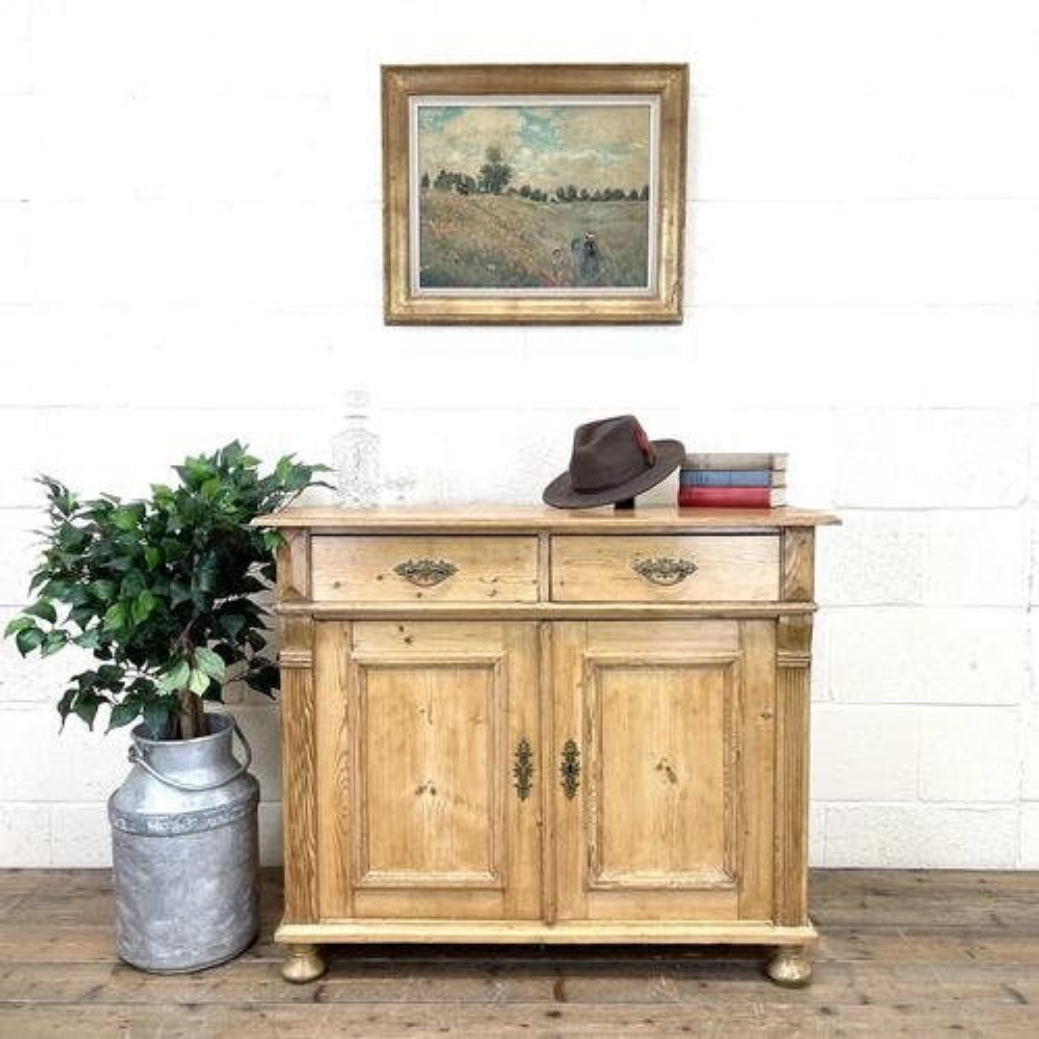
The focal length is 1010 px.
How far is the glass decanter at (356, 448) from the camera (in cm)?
253.1
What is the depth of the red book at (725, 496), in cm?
229.9
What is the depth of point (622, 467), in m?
2.270
